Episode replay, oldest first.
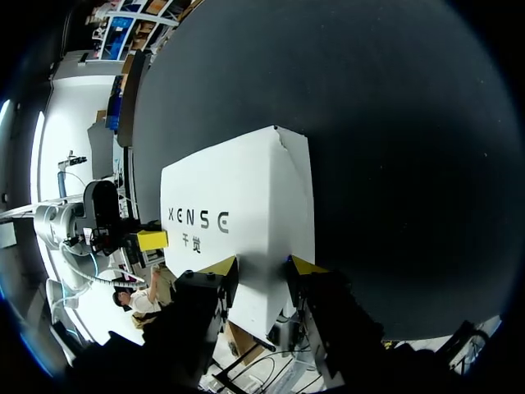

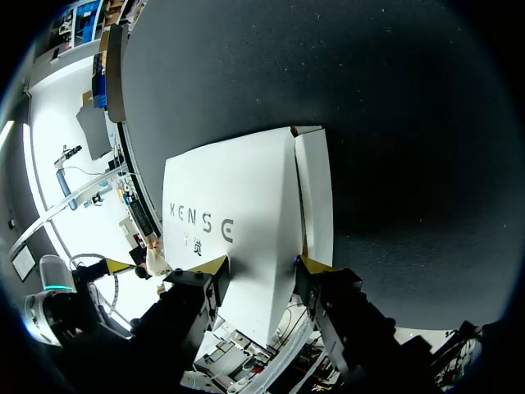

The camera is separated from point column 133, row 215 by one hundred ten centimetres.
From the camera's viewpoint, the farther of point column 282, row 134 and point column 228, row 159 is point column 228, row 159.
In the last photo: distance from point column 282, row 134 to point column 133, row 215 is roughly one hundred forty-eight centimetres
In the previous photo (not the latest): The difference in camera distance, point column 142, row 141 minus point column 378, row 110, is thirty-six centimetres.
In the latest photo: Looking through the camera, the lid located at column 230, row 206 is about twelve centimetres away.
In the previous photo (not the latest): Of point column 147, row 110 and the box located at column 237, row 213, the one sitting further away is point column 147, row 110.
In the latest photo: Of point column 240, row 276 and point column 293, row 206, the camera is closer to point column 293, row 206.
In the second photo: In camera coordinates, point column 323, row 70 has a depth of nine centimetres.
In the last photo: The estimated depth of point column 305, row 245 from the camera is eleven centimetres.
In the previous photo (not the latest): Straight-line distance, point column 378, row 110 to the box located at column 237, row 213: twelve centimetres.
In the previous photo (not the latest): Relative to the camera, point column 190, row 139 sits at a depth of twenty-three centimetres.
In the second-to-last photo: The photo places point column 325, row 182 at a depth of twelve centimetres.
